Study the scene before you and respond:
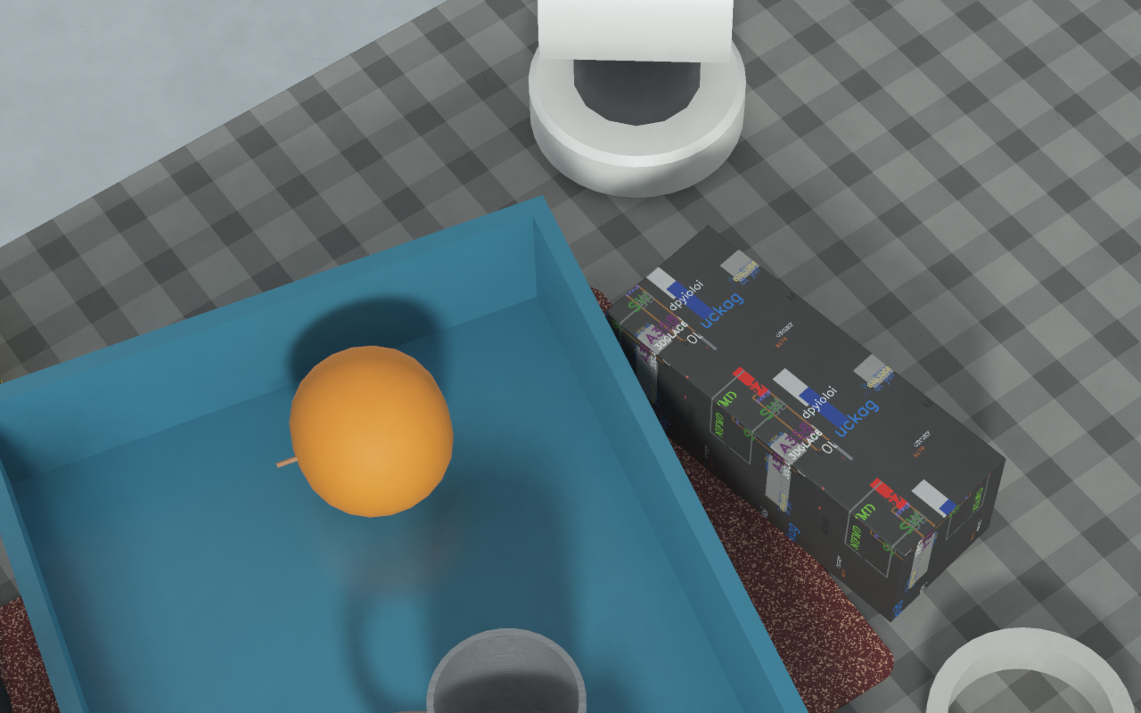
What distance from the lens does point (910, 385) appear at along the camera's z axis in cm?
118.9

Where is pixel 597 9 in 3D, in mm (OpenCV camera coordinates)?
(13, -170, 1233)

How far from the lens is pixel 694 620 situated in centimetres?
119.9

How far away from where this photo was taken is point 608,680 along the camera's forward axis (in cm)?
118.3

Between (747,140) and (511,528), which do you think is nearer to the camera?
(511,528)

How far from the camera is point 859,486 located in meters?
1.16

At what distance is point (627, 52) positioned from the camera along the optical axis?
1.26m

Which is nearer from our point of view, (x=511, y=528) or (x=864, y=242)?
(x=511, y=528)

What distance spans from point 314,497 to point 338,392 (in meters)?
0.08

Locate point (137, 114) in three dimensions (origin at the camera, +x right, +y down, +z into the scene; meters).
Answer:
(-0.377, -0.211, 2.191)

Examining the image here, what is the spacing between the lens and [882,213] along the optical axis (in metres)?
1.33

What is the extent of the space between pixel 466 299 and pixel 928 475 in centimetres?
26.0

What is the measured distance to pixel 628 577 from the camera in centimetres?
121.2

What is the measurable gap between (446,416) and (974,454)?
0.817ft

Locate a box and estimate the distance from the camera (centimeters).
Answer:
(806, 422), 117.9 centimeters

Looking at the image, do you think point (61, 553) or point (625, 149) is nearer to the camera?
point (61, 553)

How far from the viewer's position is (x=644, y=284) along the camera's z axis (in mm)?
1223

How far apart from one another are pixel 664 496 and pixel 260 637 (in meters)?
0.20
